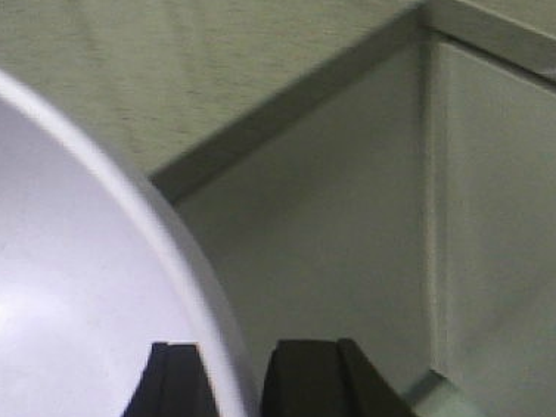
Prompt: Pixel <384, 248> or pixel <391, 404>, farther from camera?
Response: Pixel <384, 248> is more distant.

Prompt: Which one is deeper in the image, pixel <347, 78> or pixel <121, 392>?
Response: Pixel <347, 78>, by depth.

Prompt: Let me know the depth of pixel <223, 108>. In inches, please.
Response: I'd say 24 in.

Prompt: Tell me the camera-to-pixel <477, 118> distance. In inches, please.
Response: 28 in.

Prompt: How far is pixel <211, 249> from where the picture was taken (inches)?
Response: I'd estimate 26 in.

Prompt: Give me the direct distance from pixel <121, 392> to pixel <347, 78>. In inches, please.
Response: Approximately 21 in.

